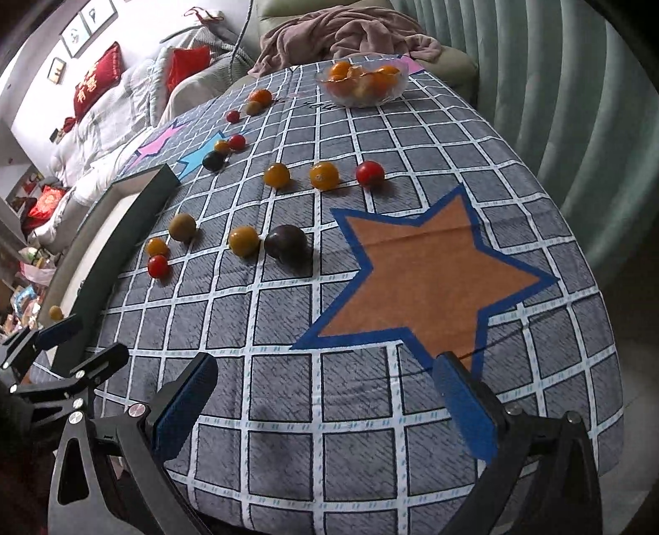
viewer distance to pixel (218, 87):
82.3 centimeters
sensor-to-pixel (274, 399) distance:
12.0 centimeters
real distance pixel (161, 142) to pixel (430, 410):
69.5 centimeters
camera range to pixel (449, 435):
9.2 centimeters
